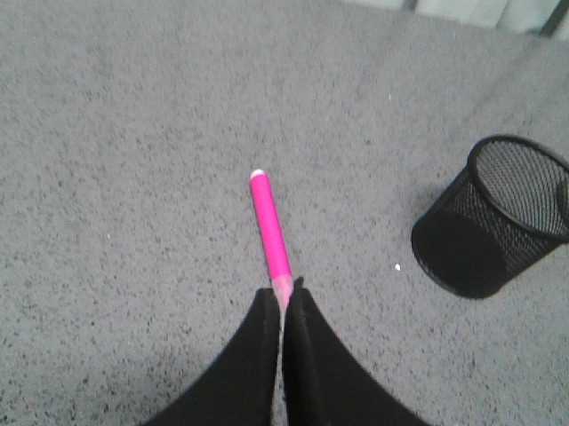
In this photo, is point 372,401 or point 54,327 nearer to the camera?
point 372,401

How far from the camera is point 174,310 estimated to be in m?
0.285

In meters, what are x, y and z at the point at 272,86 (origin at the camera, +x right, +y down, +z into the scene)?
(-0.013, -0.110, 0.442)

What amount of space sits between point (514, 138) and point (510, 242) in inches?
3.25

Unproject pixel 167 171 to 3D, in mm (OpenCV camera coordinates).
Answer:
(-94, -19, 349)

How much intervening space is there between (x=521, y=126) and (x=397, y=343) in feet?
1.061

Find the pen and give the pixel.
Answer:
(268, 226)

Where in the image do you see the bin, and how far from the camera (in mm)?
(493,217), 281 mm

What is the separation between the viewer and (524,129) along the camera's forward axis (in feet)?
1.631

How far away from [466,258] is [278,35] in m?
0.321

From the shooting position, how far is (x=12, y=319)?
0.260 metres

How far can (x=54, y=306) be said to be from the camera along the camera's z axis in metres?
0.270

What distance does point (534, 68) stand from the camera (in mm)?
586

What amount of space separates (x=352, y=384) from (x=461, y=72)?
542 mm

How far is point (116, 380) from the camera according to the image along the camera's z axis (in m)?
0.253

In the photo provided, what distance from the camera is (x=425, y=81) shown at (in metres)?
0.510

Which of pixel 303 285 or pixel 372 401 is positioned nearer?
pixel 372 401

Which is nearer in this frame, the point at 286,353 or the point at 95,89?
the point at 286,353

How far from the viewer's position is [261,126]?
404 mm
